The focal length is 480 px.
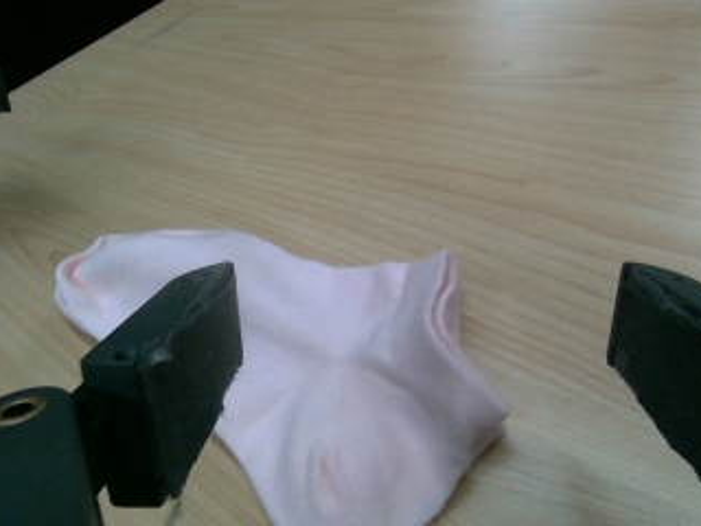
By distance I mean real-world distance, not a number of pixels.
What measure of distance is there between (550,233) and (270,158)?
0.156 metres

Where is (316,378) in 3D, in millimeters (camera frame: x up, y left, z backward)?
(-39, 11, -163)

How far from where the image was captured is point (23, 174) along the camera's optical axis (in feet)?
1.096

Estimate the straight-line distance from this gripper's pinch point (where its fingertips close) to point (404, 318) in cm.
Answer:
5.0

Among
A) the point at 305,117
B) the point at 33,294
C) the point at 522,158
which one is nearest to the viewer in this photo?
the point at 522,158

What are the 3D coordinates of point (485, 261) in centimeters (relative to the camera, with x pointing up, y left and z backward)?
(0.0, -5.2, -18.1)

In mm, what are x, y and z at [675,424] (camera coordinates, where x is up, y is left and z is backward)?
(-27, -54, -74)

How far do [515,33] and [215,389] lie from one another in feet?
0.953

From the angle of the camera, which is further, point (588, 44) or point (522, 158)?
point (588, 44)

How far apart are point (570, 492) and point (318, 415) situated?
7.6cm

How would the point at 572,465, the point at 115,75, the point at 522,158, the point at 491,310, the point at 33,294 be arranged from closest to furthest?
the point at 572,465 < the point at 491,310 < the point at 522,158 < the point at 33,294 < the point at 115,75

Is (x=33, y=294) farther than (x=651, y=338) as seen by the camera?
Yes

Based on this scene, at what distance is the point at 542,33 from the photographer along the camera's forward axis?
28.1 centimetres

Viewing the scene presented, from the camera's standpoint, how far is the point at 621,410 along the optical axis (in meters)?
0.132

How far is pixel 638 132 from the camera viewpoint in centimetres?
20.4

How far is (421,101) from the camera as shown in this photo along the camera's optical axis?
26.6 centimetres

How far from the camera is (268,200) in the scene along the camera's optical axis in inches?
9.58

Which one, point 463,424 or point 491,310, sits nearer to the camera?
point 463,424

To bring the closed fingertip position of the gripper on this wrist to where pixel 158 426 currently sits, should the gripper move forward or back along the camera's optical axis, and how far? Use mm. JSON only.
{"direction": "back", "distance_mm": 43}

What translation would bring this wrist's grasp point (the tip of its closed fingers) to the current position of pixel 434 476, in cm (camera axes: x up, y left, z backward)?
(-5.3, -0.7, -2.3)

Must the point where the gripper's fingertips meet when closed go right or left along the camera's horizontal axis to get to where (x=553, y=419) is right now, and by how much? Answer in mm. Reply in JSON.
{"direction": "right", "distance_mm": 43}

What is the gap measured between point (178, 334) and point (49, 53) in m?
0.616

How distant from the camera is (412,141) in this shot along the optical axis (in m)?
0.244

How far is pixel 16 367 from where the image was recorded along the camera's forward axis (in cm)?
21.2

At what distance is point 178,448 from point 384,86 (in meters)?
0.257

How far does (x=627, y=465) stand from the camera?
12.3cm

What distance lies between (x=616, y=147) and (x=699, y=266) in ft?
0.231
